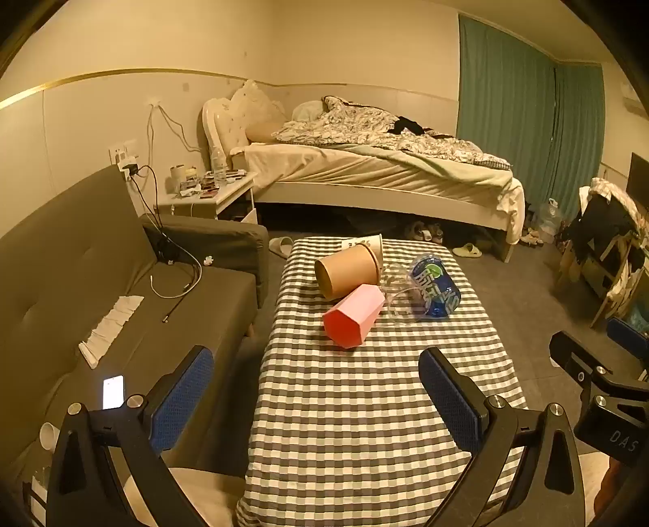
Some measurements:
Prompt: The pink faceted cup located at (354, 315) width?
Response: That'd be about 5.9 cm.

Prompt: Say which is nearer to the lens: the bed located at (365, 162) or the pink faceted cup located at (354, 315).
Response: It looks like the pink faceted cup is nearer.

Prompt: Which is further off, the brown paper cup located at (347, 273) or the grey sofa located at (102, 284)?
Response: I think the grey sofa.

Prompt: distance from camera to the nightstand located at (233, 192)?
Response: 110.5 cm or so.

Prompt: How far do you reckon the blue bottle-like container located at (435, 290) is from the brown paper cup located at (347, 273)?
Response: 15.0 cm or so.

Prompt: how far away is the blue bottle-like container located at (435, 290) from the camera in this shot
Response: Roughly 37.5 cm from the viewpoint.

